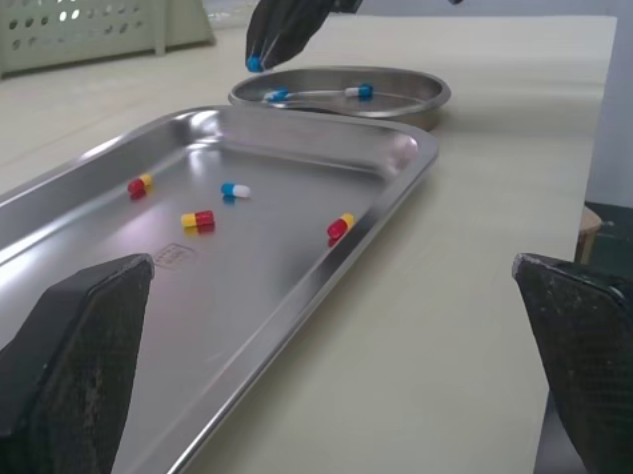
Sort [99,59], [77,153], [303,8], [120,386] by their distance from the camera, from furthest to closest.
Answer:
[99,59] > [77,153] > [303,8] > [120,386]

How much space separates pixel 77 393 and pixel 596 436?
0.073m

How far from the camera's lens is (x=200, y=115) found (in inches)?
15.13

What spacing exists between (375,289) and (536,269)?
13.9 cm

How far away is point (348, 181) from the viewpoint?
0.320m

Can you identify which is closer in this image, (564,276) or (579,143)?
(564,276)

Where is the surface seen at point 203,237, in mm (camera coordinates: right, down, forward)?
(-61, 0, 280)

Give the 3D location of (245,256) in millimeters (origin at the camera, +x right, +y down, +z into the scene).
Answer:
(-36, 10, 262)

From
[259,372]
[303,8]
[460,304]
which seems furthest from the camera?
[303,8]

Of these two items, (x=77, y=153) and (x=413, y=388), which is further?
(x=77, y=153)

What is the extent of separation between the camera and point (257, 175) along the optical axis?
338mm

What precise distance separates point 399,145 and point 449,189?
0.041m

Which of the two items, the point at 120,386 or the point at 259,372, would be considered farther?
the point at 259,372

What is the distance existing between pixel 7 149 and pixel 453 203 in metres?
0.358

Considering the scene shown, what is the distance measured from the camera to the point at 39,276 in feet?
0.846

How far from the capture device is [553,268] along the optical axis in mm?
92

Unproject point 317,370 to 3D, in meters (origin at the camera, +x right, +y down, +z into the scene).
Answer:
(0.000, 0.050, 0.197)

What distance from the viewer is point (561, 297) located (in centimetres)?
8.9

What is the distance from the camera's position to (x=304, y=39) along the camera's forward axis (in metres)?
0.314

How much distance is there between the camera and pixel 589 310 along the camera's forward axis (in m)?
0.081

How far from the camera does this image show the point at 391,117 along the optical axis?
13.96 inches

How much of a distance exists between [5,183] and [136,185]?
0.365ft

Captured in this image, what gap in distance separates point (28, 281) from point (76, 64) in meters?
0.488
